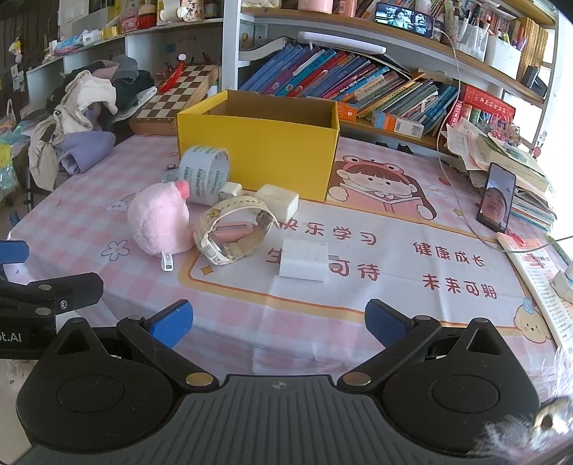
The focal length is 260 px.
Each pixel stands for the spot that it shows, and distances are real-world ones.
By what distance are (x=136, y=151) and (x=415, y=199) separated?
58.5 centimetres

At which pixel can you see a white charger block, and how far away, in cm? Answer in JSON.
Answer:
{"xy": [304, 259], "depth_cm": 27.2}

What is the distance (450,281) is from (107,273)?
0.43 m

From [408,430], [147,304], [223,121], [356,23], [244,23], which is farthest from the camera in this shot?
[244,23]

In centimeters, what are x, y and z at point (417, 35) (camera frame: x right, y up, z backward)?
(34.5, 49.6, -44.3)

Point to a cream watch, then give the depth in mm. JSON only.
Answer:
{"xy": [217, 253], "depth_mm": 266}

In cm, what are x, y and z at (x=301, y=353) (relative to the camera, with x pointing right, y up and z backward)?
(2.2, -10.3, -22.3)

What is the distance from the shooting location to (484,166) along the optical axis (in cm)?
44.4

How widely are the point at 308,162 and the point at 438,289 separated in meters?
0.24

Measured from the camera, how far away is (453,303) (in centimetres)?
26.9

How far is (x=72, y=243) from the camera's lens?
29.3 centimetres

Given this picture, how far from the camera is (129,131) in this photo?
1.904 feet

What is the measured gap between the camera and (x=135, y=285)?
0.26 m

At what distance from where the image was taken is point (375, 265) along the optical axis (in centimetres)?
30.9

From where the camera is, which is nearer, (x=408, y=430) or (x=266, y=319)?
(x=408, y=430)

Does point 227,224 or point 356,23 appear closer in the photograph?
point 227,224

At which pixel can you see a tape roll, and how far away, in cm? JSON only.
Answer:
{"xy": [206, 175], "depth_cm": 31.8}

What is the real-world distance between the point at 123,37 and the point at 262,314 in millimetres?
974

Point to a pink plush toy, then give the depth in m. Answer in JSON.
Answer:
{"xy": [159, 222], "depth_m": 0.254}

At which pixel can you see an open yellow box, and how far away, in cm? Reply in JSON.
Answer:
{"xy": [261, 154], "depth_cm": 36.6}

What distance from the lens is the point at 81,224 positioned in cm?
32.2

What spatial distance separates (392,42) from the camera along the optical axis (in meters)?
0.55
